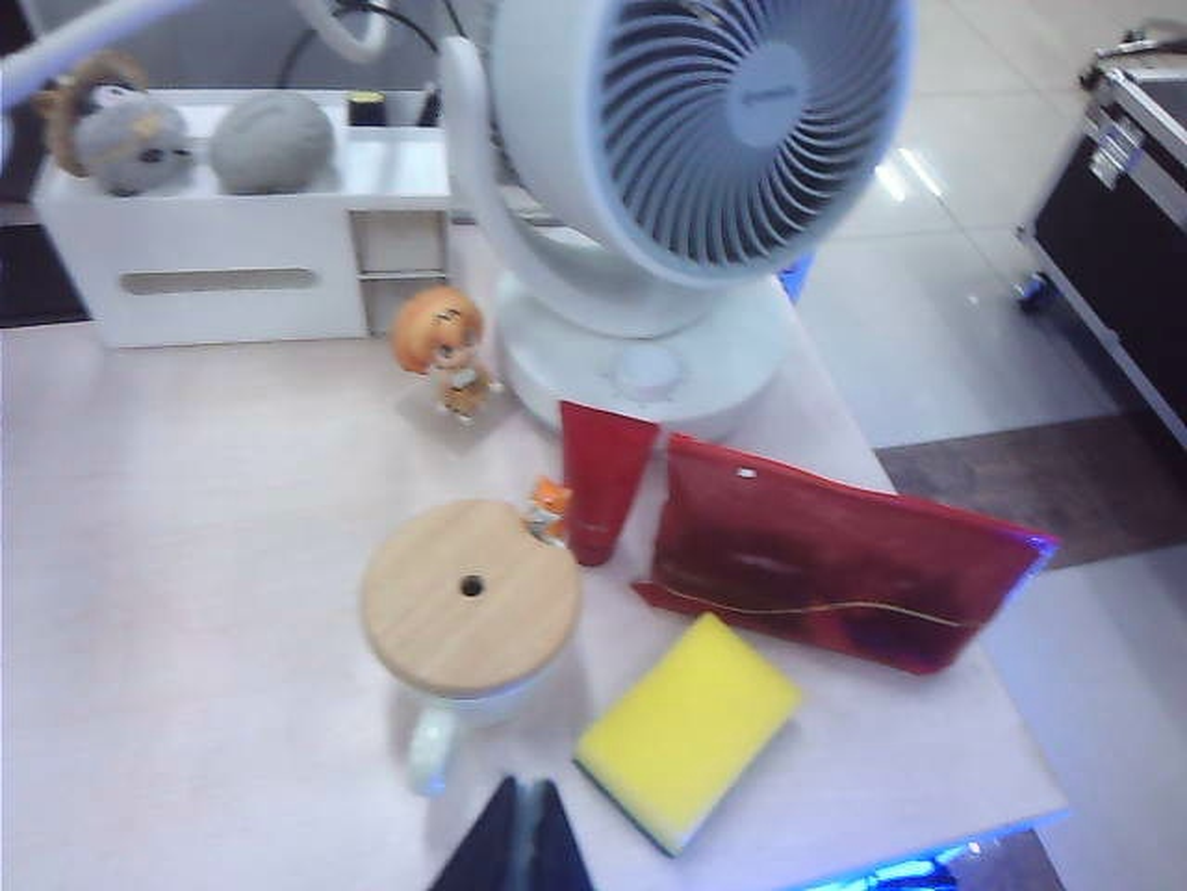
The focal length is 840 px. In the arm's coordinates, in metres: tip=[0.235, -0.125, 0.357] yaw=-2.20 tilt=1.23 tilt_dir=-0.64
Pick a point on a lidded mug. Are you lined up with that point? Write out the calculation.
Lidded mug: at (468, 602)
Going straight down, the gripper lands: below the picture
Error right in the picture ≈ -0.049 m
Error up in the picture ≈ 0.174 m
Picture right, in the arm's axes = (cos(yaw), sin(yaw)) = (cos(-2.20), sin(-2.20)) = (-0.589, -0.808)
Picture up, in the arm's axes = (-sin(yaw), cos(yaw)) = (0.808, -0.589)
Move = error right × picture right + error up × picture up = -0.049 × (-0.589, -0.808) + 0.174 × (0.808, -0.589) = (0.169, -0.063) m
Target = tip + move = (0.235, -0.125) + (0.169, -0.063) = (0.404, -0.188) m
Length of the move = √(0.169² + (-0.063)²) = 0.180 m
Lined up (within 0.02 m)? 0.180 ≥ 0.02, so no
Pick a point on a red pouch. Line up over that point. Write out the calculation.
Red pouch: at (835, 578)
Going straight down, the gripper lands: below the picture
Error right in the picture ≈ 0.144 m
Error up in the picture ≈ 0.221 m
Picture right, in the arm's axes = (cos(yaw), sin(yaw)) = (cos(-2.20), sin(-2.20)) = (-0.589, -0.808)
Picture up, in the arm's axes = (-sin(yaw), cos(yaw)) = (0.808, -0.589)
Move = error right × picture right + error up × picture up = 0.144 × (-0.589, -0.808) + 0.221 × (0.808, -0.589) = (0.094, -0.247) m
Target = tip + move = (0.235, -0.125) + (0.094, -0.247) = (0.329, -0.372) m
Length of the move = √(0.094² + (-0.247)²) = 0.264 m
Lined up already (within 0.02 m)? 0.264 ≥ 0.02, so no
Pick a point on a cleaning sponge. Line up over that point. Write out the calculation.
Cleaning sponge: at (687, 730)
Going straight down, the gripper lands: below the picture
Error right in the picture ≈ 0.061 m
Error up in the picture ≈ 0.141 m
Picture right, in the arm's axes = (cos(yaw), sin(yaw)) = (cos(-2.20), sin(-2.20)) = (-0.589, -0.808)
Picture up, in the arm's axes = (-sin(yaw), cos(yaw)) = (0.808, -0.589)
Move = error right × picture right + error up × picture up = 0.061 × (-0.589, -0.808) + 0.141 × (0.808, -0.589) = (0.078, -0.132) m
Target = tip + move = (0.235, -0.125) + (0.078, -0.132) = (0.313, -0.257) m
Length of the move = √(0.078² + (-0.132)²) = 0.153 m
Lined up already (within 0.02 m)? 0.153 ≥ 0.02, so no
